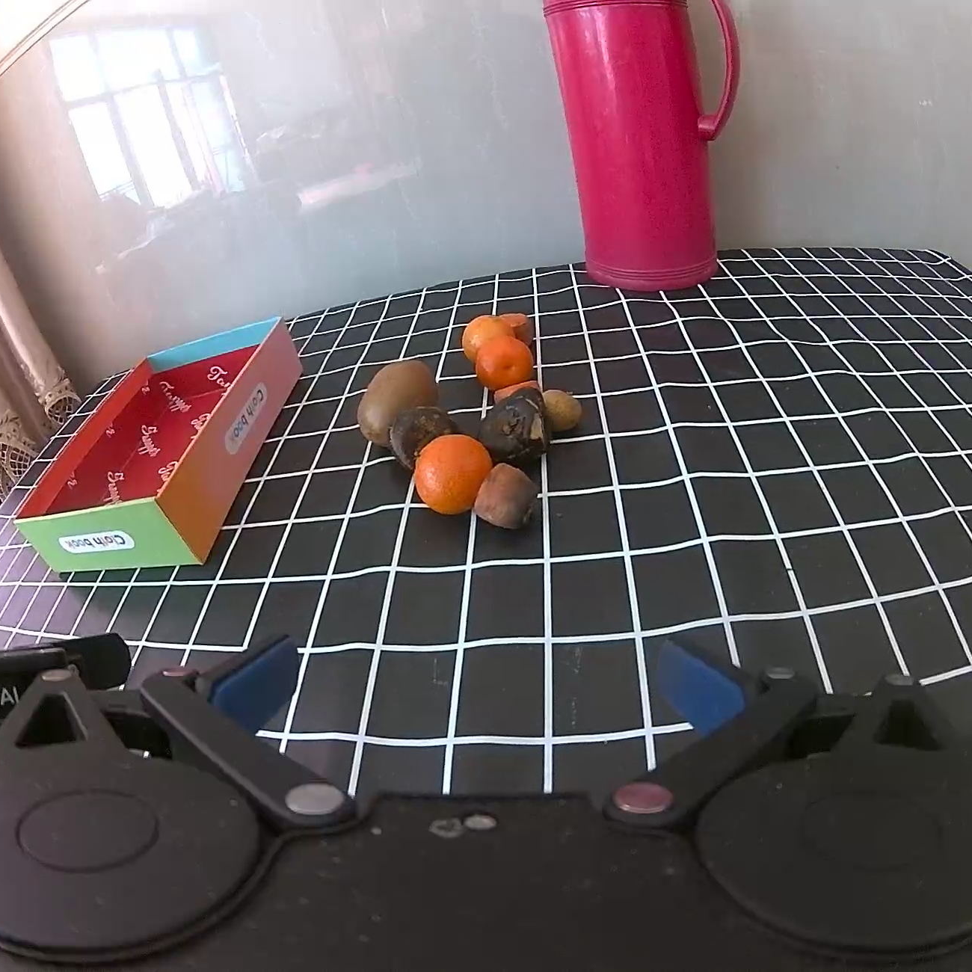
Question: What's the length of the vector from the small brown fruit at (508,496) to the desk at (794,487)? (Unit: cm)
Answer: Approx. 15.5 centimetres.

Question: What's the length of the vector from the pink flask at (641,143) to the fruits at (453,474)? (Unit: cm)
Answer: Approx. 34.0 centimetres.

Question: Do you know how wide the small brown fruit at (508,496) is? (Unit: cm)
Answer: Approx. 2.9 centimetres.

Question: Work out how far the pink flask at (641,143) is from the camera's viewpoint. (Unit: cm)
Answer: Approx. 38.2 centimetres.

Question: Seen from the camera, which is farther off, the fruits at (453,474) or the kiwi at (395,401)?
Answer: The kiwi.

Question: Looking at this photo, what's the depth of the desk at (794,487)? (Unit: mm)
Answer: Approx. 266 millimetres.

